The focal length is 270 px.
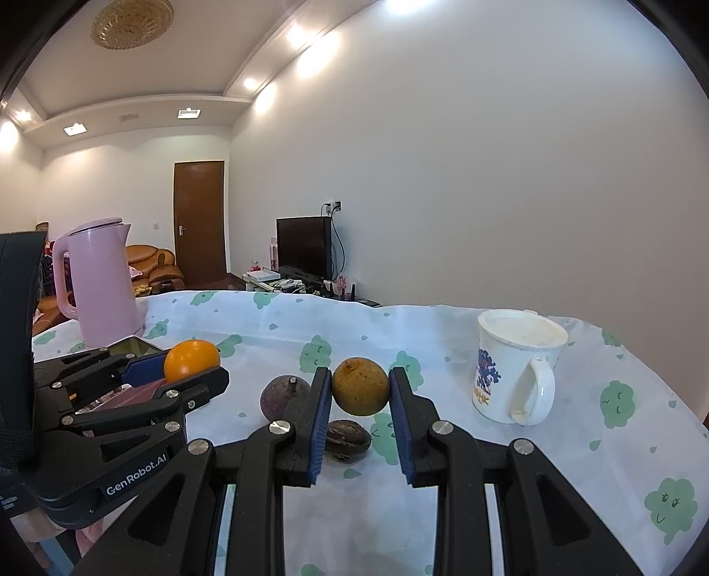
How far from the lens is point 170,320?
41.8 cm

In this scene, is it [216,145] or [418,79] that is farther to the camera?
[216,145]

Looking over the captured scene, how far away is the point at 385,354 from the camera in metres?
0.349

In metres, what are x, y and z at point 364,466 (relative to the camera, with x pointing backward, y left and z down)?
(-0.191, -0.005, 0.129)

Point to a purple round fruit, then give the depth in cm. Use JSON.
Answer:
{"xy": [279, 397], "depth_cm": 21.9}

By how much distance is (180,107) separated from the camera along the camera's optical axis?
2.413 m

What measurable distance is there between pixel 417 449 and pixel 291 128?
9.029 feet

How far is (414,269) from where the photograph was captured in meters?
1.449

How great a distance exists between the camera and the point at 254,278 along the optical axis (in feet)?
7.342

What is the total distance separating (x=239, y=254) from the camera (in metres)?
3.609

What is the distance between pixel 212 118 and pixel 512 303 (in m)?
4.641

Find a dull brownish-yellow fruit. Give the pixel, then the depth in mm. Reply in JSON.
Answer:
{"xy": [361, 386], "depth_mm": 107}

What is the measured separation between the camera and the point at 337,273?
75.35 inches

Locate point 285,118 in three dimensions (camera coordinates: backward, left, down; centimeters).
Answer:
(-218.8, 73.1, -187.8)

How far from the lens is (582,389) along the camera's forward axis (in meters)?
0.220

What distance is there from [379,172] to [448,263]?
0.696 meters

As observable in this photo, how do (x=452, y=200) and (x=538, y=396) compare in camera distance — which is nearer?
(x=538, y=396)

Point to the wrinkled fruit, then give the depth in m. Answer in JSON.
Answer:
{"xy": [348, 439], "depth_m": 0.192}

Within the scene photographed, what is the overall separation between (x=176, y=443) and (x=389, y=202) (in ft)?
5.144

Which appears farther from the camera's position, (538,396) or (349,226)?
(349,226)
